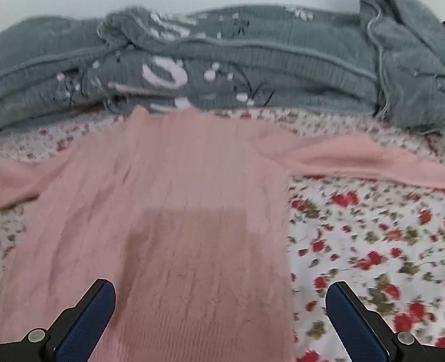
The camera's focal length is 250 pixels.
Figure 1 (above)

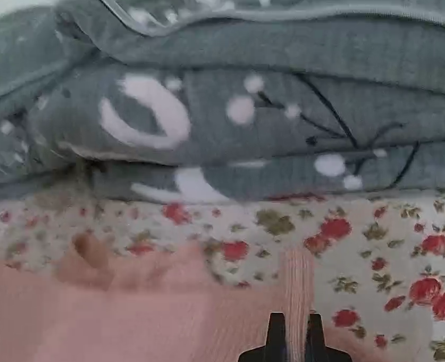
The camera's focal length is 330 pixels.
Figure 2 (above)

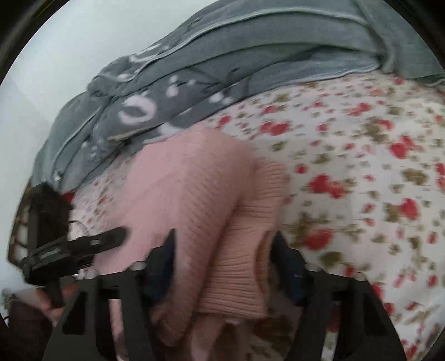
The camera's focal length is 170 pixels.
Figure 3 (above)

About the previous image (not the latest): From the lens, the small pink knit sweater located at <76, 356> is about 19 centimetres away.
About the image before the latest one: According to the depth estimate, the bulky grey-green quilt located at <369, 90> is 20 centimetres from the camera.
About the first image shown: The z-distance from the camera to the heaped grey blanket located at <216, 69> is 48 centimetres.
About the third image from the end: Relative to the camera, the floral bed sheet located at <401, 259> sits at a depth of 21 centimetres.
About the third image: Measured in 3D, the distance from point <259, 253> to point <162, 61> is 32 centimetres.
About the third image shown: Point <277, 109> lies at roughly 20 centimetres from the camera.
